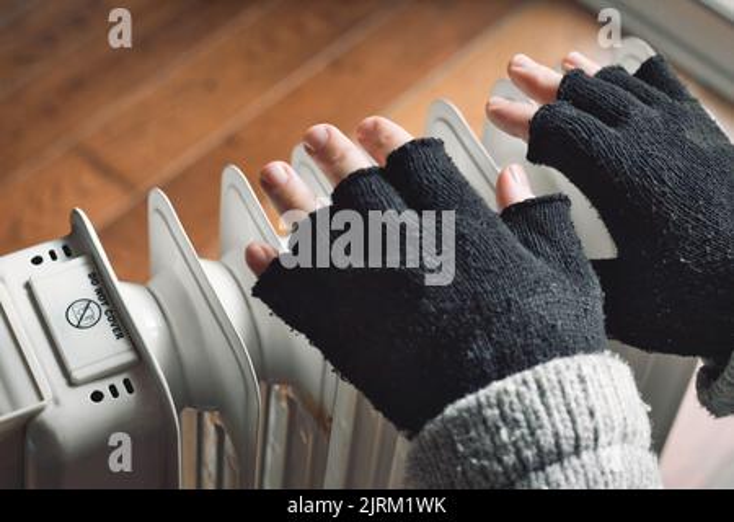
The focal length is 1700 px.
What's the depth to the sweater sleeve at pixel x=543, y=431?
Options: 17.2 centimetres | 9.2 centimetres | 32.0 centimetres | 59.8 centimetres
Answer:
59.8 centimetres
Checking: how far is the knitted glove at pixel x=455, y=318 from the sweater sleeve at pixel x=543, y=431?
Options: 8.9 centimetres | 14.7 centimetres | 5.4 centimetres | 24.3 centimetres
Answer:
5.4 centimetres
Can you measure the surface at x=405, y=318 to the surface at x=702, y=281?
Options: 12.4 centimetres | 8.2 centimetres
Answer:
12.4 centimetres
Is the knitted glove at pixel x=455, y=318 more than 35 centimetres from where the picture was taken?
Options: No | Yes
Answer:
Yes
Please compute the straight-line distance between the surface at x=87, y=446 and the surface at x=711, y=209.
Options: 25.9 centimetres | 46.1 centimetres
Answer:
25.9 centimetres
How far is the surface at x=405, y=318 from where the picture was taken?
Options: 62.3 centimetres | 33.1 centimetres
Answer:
62.3 centimetres
